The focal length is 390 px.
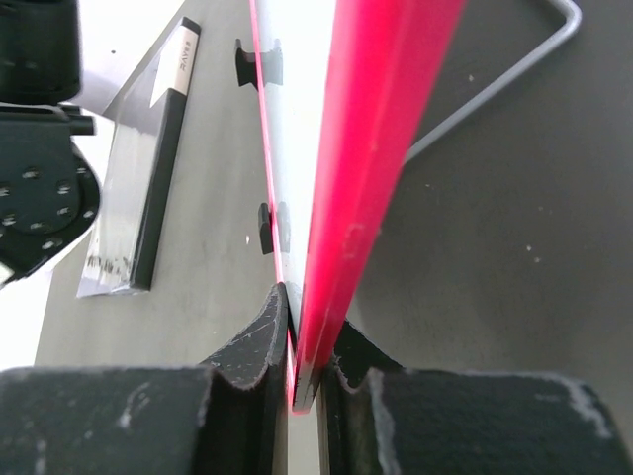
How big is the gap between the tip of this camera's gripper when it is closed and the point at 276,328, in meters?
0.050

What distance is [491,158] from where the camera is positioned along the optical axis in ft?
0.518

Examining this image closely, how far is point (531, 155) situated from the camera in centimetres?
14.6

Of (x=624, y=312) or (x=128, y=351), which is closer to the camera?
(x=624, y=312)

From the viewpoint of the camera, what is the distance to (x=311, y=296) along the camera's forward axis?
0.229 feet

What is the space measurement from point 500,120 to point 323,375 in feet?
0.452

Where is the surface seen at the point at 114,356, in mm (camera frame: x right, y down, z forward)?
(-209, 120, 397)

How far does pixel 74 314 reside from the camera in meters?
0.538

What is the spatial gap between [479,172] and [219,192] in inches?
8.53

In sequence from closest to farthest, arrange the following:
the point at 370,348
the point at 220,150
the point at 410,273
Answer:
1. the point at 370,348
2. the point at 410,273
3. the point at 220,150

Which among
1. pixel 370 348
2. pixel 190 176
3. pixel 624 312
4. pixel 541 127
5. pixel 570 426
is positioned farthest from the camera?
pixel 190 176

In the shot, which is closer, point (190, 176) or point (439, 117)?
point (439, 117)

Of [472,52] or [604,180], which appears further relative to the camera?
[472,52]

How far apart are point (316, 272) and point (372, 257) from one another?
129mm

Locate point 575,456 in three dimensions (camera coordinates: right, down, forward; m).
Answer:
(0.021, 0.017, 0.031)

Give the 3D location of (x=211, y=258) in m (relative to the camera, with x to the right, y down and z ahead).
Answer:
(-0.082, 0.014, 0.302)

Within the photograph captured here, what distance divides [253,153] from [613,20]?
0.219 meters

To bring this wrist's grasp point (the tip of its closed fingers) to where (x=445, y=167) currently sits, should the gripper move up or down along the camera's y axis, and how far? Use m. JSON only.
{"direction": "up", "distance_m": 0.053}

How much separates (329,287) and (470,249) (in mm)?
108

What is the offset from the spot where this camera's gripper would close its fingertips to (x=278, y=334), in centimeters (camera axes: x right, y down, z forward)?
(-0.6, 0.3, -5.3)

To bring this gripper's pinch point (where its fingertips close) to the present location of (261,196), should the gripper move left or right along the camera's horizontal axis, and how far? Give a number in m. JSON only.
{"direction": "left", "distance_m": 0.035}

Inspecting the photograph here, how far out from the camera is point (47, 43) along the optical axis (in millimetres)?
187

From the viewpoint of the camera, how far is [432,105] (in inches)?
7.27

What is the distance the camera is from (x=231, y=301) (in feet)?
0.878

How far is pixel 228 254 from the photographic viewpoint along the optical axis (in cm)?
28.5

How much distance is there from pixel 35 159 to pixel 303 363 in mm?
178

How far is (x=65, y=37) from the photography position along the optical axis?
7.53 inches
